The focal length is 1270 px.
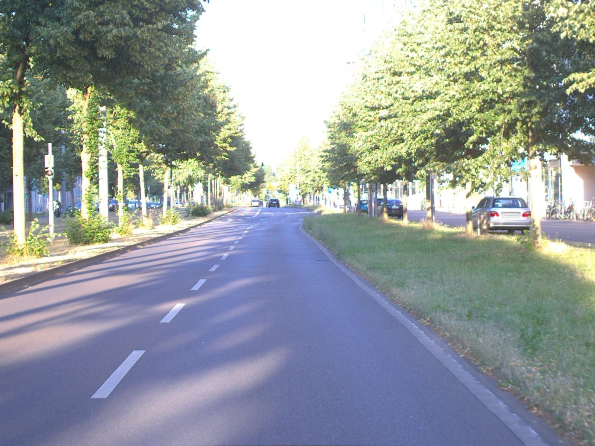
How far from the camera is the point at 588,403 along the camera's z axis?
28.4ft

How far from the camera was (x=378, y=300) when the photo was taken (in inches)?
739

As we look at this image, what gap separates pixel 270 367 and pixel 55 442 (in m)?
3.70

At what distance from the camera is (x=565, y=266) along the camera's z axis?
2399 cm

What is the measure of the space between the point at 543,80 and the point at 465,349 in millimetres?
17310

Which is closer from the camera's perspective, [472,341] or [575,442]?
[575,442]

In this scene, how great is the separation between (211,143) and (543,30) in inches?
1621

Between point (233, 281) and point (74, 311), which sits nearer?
point (74, 311)

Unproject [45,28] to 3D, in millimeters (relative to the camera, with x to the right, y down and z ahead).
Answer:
(-5402, -4140, 27213)

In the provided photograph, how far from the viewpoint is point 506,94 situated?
29.2 metres

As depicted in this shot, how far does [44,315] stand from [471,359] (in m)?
6.76

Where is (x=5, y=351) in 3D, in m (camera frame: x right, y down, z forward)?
(-2.86, 1.24, 12.44)

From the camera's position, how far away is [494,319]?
14.1 m

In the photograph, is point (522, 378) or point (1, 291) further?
point (1, 291)

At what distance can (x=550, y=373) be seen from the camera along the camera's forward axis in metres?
10.1

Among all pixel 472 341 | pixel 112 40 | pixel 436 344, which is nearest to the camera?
pixel 472 341

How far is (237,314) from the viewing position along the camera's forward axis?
16484 millimetres

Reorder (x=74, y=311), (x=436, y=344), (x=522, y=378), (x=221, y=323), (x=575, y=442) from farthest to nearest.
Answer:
(x=74, y=311) > (x=221, y=323) > (x=436, y=344) > (x=522, y=378) > (x=575, y=442)

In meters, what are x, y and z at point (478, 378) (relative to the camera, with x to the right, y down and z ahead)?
(1.50, 1.29, 10.64)

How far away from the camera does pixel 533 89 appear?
2876 centimetres

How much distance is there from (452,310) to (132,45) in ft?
49.0

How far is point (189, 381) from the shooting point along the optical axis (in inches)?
416

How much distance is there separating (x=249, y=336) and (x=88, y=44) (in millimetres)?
14743
